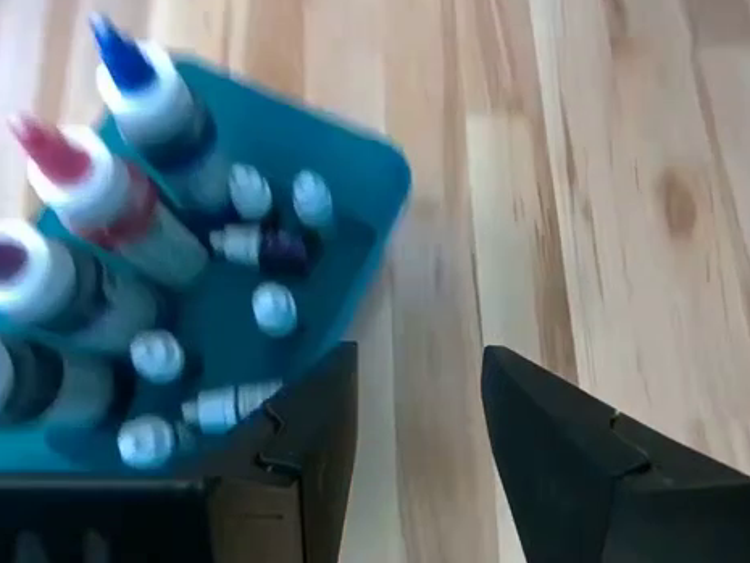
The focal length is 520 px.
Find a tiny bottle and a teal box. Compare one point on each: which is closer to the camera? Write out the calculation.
Tiny bottle: at (47, 284), depth ≈ 16.4 cm
Teal box: at (276, 136), depth ≈ 22.6 cm
Comparison: 16.4 < 22.6
Closer: tiny bottle
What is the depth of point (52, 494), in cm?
3.4
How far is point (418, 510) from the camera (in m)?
0.232
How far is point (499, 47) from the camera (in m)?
0.300
